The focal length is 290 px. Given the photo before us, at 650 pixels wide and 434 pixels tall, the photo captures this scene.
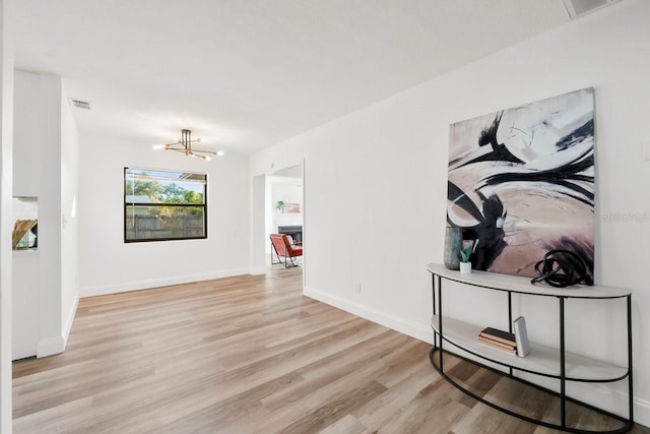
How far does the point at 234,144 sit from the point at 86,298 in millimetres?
3319

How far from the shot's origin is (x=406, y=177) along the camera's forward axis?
3.01 meters

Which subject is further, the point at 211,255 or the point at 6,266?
the point at 211,255

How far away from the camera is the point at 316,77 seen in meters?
2.77

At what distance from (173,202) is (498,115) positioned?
5.29m

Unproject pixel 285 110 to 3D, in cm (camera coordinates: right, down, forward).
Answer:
(-48, -132, 359)

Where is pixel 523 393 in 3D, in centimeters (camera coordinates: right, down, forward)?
(140, 124, 204)

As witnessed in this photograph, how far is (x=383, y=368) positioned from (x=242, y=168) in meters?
4.86

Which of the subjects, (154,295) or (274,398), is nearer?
(274,398)

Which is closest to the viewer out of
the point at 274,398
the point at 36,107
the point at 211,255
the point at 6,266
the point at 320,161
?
the point at 6,266

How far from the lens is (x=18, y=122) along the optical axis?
2588 millimetres

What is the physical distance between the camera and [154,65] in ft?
8.24

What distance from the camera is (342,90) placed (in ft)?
10.0

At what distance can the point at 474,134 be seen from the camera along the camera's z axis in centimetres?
246

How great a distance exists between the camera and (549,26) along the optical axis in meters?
2.04

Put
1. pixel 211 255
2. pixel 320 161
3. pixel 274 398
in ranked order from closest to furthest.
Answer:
pixel 274 398, pixel 320 161, pixel 211 255

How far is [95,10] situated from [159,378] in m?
2.61

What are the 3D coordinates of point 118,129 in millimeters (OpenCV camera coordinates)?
(-3018, -1276, 4246)

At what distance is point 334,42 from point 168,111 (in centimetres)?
241

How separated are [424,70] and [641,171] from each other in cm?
171

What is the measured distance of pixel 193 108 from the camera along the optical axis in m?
3.48

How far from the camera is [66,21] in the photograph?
6.42 ft

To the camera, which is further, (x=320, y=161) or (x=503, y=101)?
(x=320, y=161)
